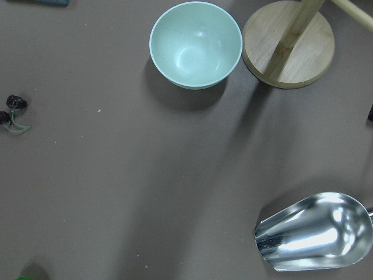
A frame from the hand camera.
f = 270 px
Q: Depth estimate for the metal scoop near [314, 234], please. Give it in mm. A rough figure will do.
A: 375 millimeters
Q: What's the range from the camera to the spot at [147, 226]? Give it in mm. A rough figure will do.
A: 399 millimeters
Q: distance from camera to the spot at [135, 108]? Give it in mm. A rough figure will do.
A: 433 millimeters
